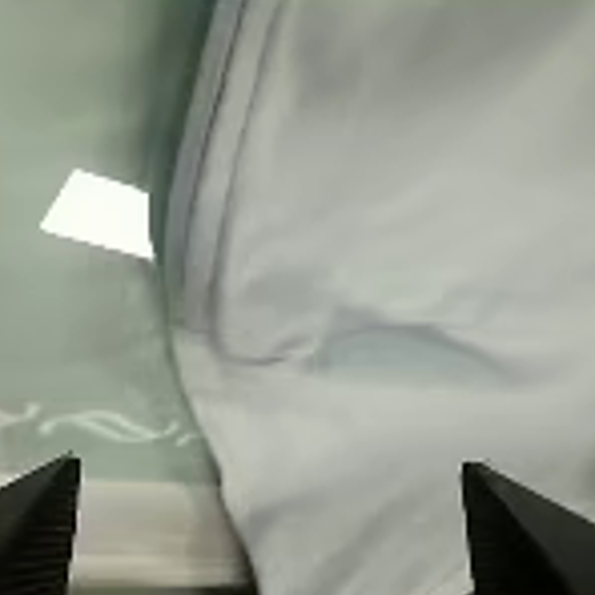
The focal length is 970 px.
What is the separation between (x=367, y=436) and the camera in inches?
10.57

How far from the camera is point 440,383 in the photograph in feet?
0.86

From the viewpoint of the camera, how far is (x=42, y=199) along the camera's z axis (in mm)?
172

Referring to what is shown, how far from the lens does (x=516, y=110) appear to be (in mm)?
203

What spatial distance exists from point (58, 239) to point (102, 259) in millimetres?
11

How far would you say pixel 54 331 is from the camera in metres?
0.20

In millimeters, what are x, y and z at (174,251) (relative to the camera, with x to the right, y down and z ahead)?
(-24, -9, 191)

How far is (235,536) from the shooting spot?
281 mm

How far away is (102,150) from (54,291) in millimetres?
33

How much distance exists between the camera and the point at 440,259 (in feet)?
0.74

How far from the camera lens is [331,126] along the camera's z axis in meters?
0.19

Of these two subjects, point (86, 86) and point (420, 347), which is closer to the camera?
point (86, 86)

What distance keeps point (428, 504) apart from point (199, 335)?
0.13 m

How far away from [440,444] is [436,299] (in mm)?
66

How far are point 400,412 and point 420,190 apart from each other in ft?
0.26

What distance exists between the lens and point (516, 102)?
0.20 meters

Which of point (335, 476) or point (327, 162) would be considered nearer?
point (327, 162)

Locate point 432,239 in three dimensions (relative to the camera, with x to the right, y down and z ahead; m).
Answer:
(0.030, -0.013, 0.220)

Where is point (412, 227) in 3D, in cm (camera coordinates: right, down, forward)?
(2.5, -1.6, 21.5)

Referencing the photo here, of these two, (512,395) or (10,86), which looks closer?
(10,86)

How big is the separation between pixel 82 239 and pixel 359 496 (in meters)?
0.14
